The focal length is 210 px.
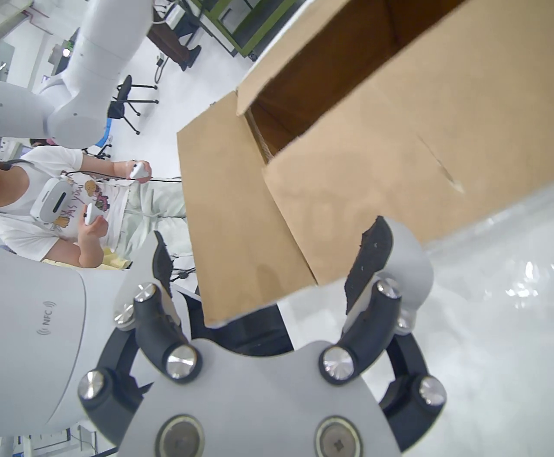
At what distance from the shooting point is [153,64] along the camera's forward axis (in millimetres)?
3014

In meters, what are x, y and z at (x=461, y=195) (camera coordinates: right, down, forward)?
(0.122, -0.018, 0.118)

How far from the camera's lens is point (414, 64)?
0.478ft

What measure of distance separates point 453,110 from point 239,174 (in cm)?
20.2

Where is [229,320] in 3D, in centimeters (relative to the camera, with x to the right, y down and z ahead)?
(-3.7, 9.5, 19.9)

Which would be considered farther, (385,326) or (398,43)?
(398,43)

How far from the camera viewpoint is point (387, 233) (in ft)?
0.283

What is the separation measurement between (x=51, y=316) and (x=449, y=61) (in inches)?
17.88

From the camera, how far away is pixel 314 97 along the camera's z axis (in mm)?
344

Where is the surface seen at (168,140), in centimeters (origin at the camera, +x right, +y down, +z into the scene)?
(-107.7, -90.5, 222.4)

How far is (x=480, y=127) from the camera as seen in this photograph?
115 millimetres

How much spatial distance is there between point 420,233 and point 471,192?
3.8 cm

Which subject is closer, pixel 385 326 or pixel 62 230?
pixel 385 326

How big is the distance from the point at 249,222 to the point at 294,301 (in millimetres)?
214

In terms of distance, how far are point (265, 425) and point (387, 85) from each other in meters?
0.219

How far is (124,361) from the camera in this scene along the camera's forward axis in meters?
0.070

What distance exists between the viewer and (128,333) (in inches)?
2.99

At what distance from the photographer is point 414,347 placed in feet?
0.232

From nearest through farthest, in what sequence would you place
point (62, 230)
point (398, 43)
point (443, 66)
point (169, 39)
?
1. point (443, 66)
2. point (398, 43)
3. point (62, 230)
4. point (169, 39)

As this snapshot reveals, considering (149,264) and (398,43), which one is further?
(398,43)

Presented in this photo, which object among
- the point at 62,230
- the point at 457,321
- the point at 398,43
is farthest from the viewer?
the point at 62,230

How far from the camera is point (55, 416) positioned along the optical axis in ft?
0.668

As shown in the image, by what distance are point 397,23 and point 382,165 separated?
0.917 ft
